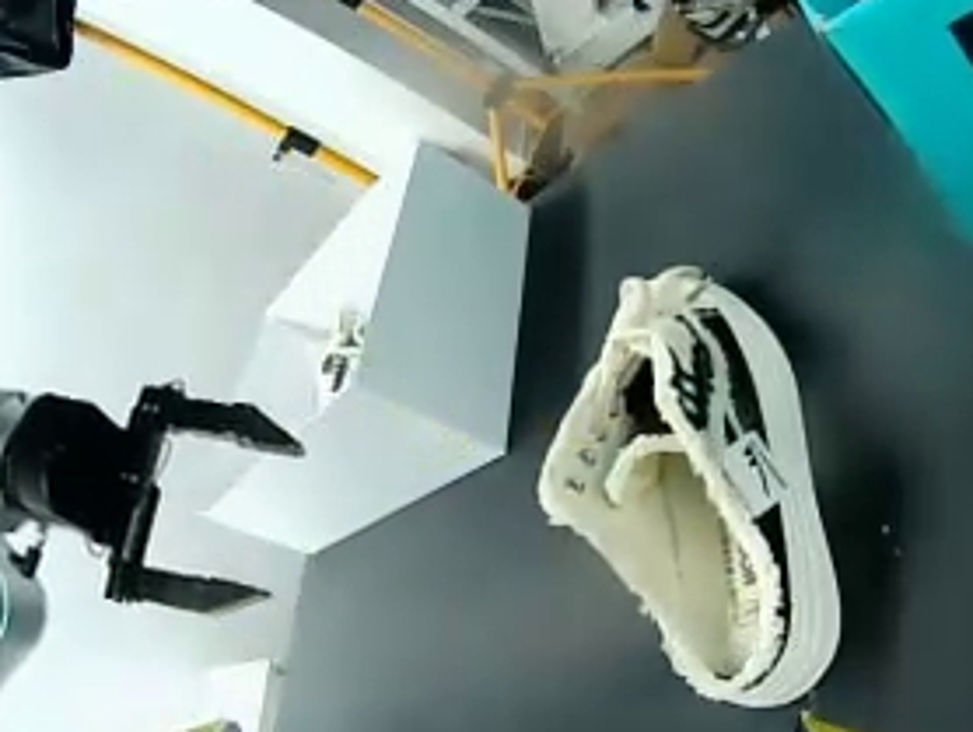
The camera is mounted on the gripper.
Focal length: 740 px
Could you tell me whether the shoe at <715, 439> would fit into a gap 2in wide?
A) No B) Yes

A

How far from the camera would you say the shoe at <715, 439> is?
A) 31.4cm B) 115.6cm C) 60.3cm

A

